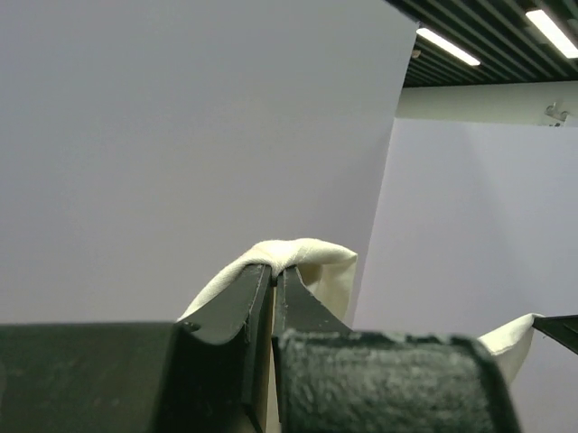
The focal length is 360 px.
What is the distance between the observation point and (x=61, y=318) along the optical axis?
63.8 cm

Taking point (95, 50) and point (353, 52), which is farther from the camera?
point (353, 52)

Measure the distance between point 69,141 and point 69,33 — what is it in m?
0.160

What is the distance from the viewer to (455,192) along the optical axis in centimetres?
96.6

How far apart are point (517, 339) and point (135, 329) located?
1.781 feet

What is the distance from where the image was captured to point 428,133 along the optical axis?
1026 millimetres

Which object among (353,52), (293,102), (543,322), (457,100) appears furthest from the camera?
(457,100)

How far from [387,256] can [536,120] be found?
14.221 ft

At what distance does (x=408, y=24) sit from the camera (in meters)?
1.012

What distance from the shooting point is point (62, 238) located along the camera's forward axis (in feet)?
1.980

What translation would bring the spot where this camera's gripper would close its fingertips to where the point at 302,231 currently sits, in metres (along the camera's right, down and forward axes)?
(0.047, 0.011, 0.793)

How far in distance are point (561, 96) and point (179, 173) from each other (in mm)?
4949

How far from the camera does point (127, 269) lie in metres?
0.685

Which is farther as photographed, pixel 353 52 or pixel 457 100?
pixel 457 100

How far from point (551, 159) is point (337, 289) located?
913 millimetres

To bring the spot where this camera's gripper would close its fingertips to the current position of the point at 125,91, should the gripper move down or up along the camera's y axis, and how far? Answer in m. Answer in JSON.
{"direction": "up", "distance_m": 0.236}

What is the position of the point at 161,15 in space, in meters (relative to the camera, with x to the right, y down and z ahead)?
(-0.216, -0.351, 0.602)

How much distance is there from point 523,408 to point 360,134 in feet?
2.522

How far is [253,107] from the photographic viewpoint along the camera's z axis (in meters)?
0.758

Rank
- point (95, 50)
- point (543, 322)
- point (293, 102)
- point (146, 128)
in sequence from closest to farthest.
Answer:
1. point (543, 322)
2. point (95, 50)
3. point (146, 128)
4. point (293, 102)

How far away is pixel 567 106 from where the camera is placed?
401.2cm

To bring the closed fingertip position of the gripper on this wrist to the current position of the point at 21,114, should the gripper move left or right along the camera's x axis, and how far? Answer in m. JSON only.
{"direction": "left", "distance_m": 0.388}

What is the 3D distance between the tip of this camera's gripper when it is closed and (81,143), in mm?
561

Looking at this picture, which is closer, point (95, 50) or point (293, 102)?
point (95, 50)

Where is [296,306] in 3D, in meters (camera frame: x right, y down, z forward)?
(0.002, 0.021, 0.088)

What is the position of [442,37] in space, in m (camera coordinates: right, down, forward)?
(1.725, -2.030, 3.891)

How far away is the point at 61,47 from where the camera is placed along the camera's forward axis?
0.527 meters
